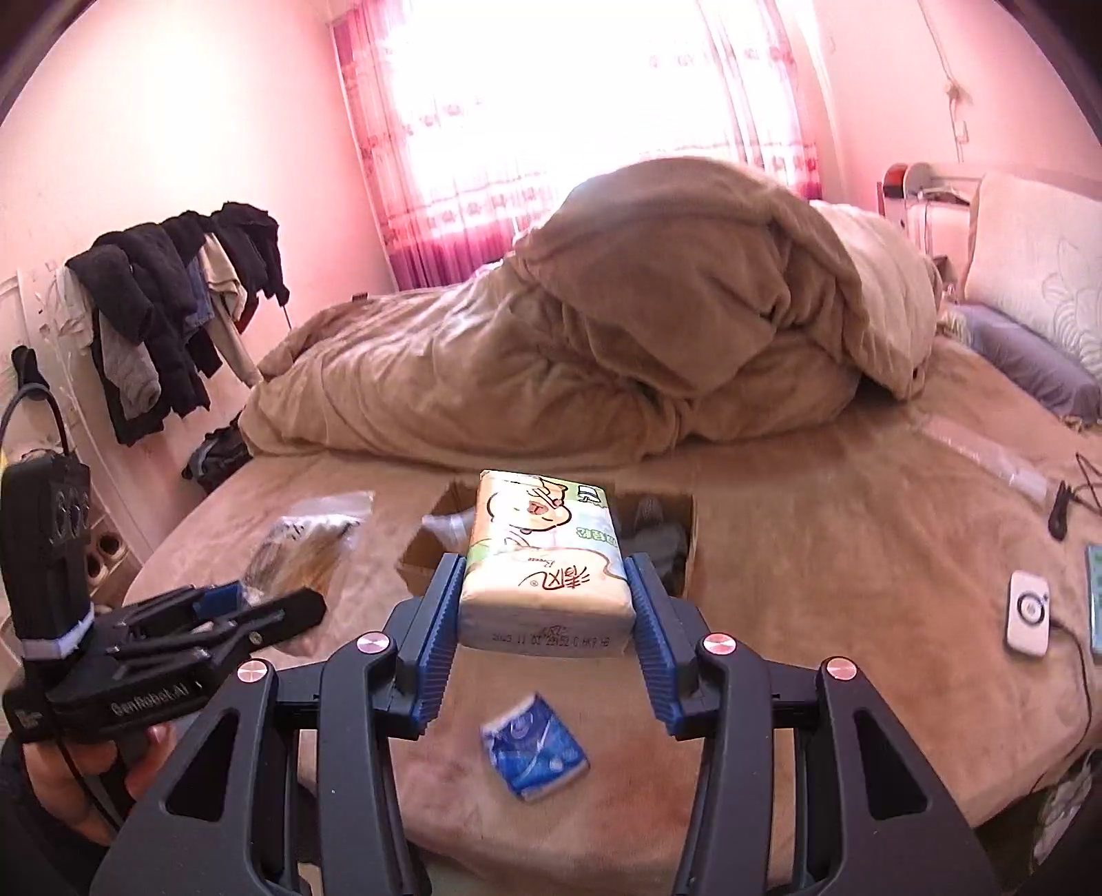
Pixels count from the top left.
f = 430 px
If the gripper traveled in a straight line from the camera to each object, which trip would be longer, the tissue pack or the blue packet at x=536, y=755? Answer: the blue packet
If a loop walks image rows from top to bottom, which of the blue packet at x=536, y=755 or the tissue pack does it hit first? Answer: the tissue pack
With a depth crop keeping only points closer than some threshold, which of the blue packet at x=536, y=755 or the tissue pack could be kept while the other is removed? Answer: the tissue pack
